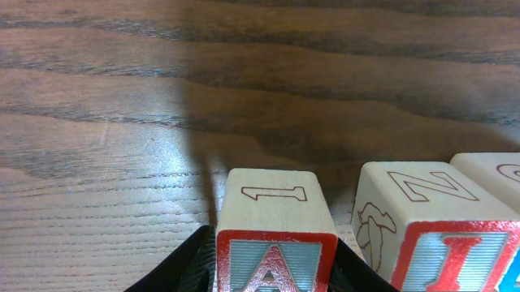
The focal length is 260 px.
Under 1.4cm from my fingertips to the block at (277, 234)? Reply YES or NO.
NO
